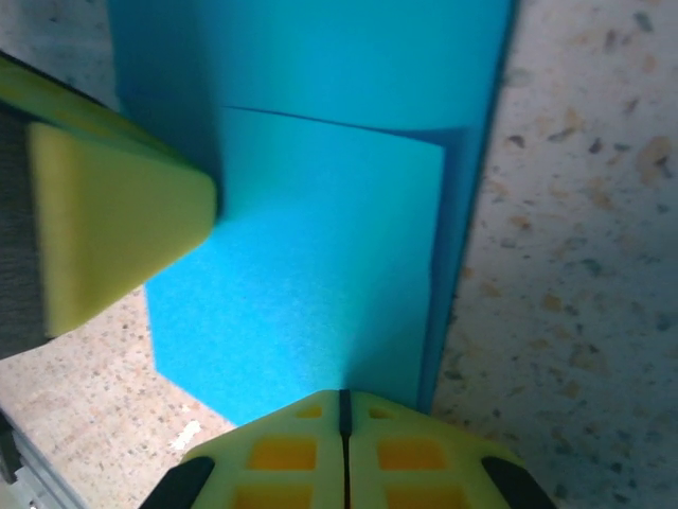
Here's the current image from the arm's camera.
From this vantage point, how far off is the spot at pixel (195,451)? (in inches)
From the viewpoint of this photo, the spot at pixel (195,451) is 2.6 in away.
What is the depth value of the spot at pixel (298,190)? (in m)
The range from the camera to the spot at pixel (298,190) is 0.082 m.
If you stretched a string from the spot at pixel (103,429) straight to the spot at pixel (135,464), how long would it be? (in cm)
The spot at pixel (103,429) and the spot at pixel (135,464) sit about 2.5 cm from each other.
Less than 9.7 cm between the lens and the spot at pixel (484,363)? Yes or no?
yes
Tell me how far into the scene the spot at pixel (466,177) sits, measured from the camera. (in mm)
The distance from the camera to the spot at pixel (466,177) is 63 mm.
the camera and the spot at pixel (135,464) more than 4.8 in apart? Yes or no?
yes
